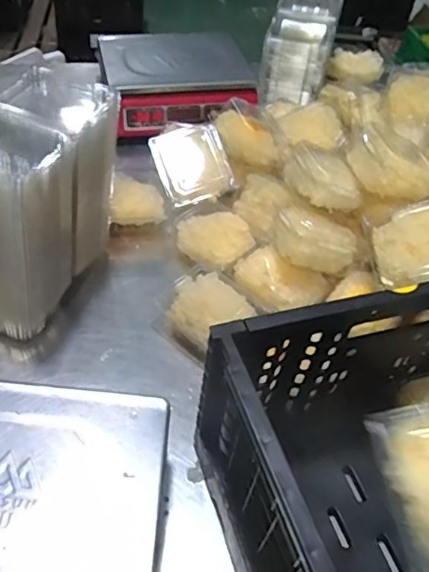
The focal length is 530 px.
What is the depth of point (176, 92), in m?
1.052
